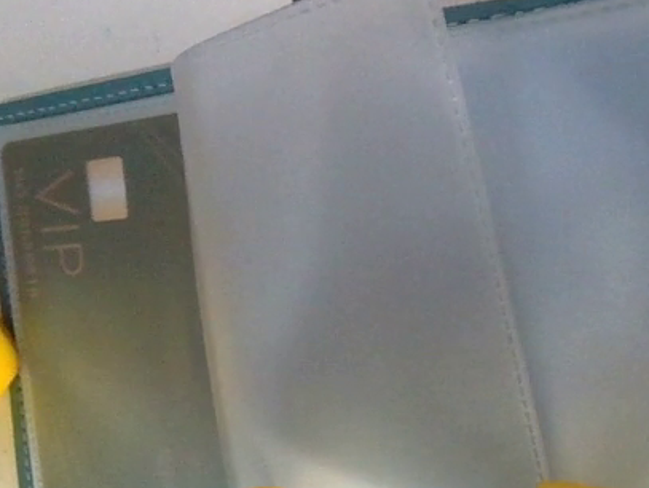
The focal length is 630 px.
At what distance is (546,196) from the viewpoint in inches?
3.22

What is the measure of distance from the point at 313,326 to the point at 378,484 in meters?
0.03

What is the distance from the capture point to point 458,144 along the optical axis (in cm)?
8.5

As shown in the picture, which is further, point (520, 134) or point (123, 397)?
point (123, 397)

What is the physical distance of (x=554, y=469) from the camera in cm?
8.4

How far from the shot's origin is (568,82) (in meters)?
0.08

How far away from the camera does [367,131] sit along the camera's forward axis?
0.09 metres

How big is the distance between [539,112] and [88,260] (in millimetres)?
84

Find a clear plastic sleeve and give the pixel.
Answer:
(348, 299)

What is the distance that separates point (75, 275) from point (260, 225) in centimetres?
4.7

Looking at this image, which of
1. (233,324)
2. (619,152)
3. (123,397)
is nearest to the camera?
(619,152)

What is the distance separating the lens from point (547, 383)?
0.274ft

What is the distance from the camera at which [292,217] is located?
9.3 centimetres

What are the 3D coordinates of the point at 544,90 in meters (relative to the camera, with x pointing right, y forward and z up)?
(0.029, 0.081, 0.020)

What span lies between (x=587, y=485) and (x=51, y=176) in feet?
0.35

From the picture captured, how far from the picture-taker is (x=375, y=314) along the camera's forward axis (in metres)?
0.09

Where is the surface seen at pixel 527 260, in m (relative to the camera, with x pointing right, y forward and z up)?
(0.028, 0.083, -0.002)
